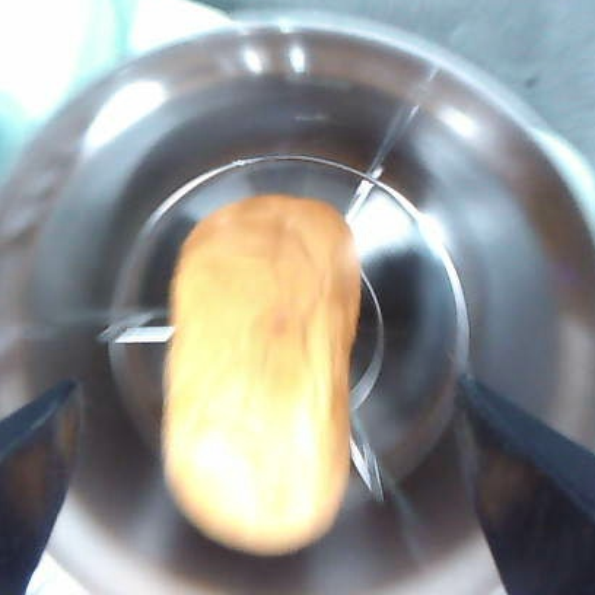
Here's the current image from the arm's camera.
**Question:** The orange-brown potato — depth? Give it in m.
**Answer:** The estimated depth of the orange-brown potato from the camera is 0.161 m.

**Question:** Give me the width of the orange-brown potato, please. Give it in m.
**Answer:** To fit around the orange-brown potato, the fingers should spread 0.048 m.

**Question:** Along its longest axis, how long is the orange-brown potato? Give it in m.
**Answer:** In real life, the orange-brown potato is about 0.096 m long.

